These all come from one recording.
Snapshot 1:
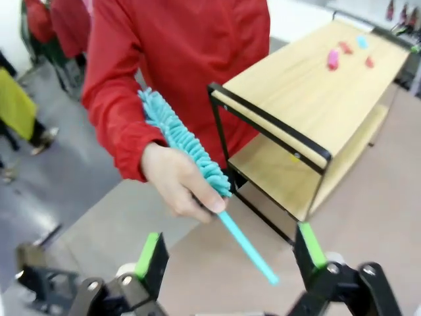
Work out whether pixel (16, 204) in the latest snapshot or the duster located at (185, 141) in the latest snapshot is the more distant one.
Pixel (16, 204) in the latest snapshot
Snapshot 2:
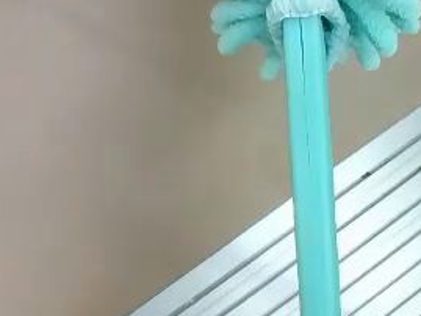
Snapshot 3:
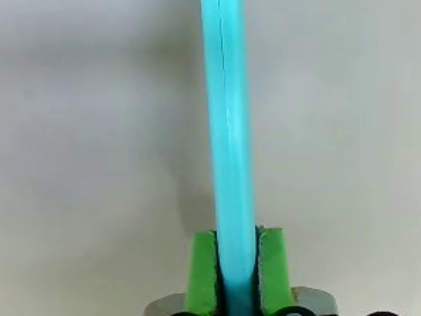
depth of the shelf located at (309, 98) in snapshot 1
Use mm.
Approximately 305mm
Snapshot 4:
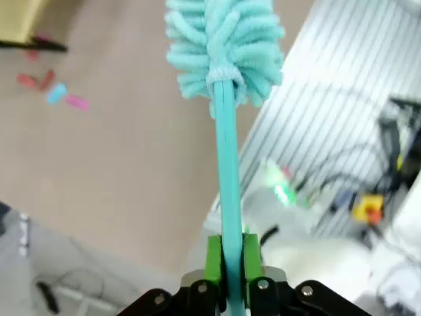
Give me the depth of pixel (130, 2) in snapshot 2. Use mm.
Approximately 368mm
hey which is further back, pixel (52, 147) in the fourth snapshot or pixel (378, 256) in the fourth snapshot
Pixel (378, 256) in the fourth snapshot
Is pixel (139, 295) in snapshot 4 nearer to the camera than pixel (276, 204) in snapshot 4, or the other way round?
Pixel (276, 204) in snapshot 4
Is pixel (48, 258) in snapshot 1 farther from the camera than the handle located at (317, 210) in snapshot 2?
Yes
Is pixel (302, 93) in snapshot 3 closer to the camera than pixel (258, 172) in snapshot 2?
Yes
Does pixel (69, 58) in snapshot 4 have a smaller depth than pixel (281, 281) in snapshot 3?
No
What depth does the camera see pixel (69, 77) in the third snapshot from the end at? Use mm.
Approximately 367mm
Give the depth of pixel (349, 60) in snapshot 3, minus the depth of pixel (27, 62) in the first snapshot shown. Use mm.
-3206mm
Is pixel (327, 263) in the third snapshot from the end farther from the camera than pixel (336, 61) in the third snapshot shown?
No
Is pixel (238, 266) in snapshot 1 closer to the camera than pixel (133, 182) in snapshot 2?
No
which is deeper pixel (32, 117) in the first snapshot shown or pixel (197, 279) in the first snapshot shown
Pixel (32, 117) in the first snapshot shown
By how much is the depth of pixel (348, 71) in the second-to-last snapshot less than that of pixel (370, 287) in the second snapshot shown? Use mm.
378mm
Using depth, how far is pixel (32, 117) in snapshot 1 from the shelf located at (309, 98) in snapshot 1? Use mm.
Approximately 2875mm
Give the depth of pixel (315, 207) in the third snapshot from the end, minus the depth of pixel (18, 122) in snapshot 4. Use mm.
-378mm
